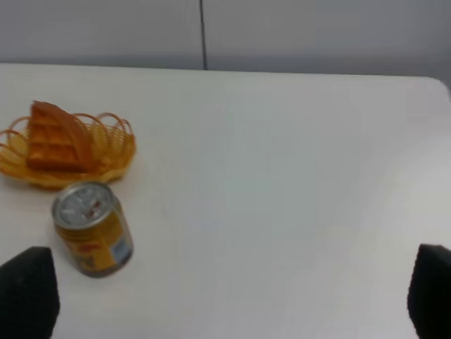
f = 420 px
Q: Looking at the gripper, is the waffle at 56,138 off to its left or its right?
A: Left
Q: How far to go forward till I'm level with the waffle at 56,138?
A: 39.0 cm
